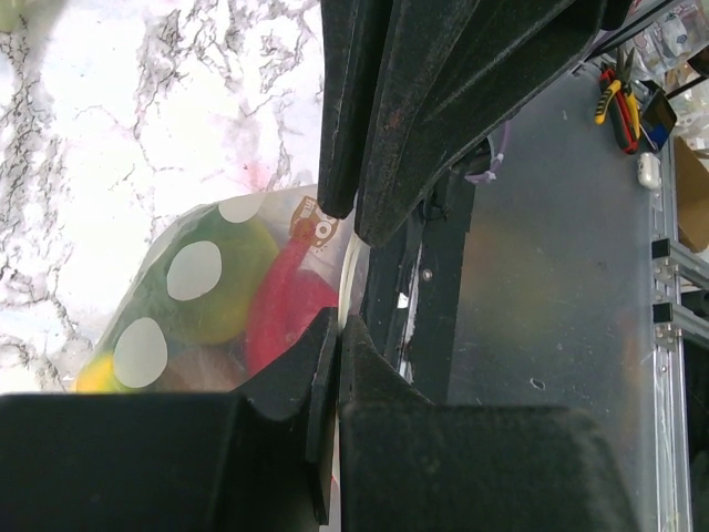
[request] How far is the spot at [307, 150] from me, looking through this camera?
[reply] 16.7 inches
[request] which is nearer, the spot at [629, 43] or the spot at [432, 264]
[reply] The spot at [432, 264]
[request] Please compute the straight-line distance between the spot at [349, 336] and the spot at [629, 43].
[reply] 35.2 inches
[request] Tell me how far it is between the spot at [307, 150] and the spot at [480, 236].
[reply] 9.0 inches
[request] How far is the spot at [406, 282] from me, looking through this camera?
[reply] 17.7 inches
